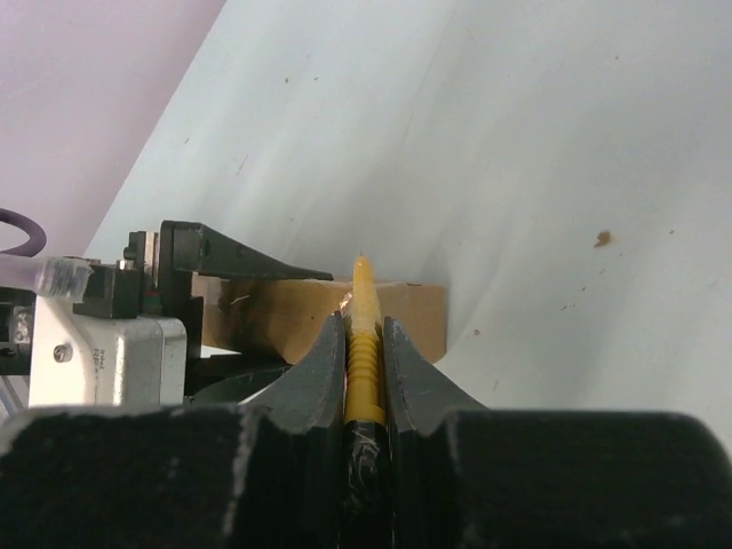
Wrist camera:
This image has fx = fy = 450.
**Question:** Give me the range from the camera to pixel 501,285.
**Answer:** 0.298 metres

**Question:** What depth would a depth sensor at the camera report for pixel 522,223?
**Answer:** 0.305 metres

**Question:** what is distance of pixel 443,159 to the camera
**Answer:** 0.358 metres

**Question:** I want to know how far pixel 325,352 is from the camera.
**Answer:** 0.110 metres

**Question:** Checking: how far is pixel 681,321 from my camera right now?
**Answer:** 0.239 metres

